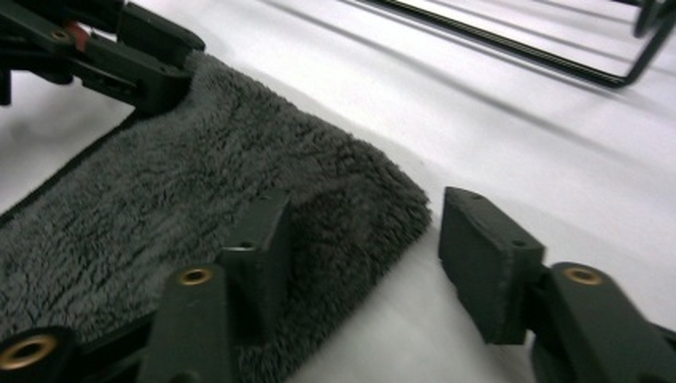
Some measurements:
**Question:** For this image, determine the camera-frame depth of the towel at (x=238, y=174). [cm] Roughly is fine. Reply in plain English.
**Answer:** Approximately 12 centimetres.

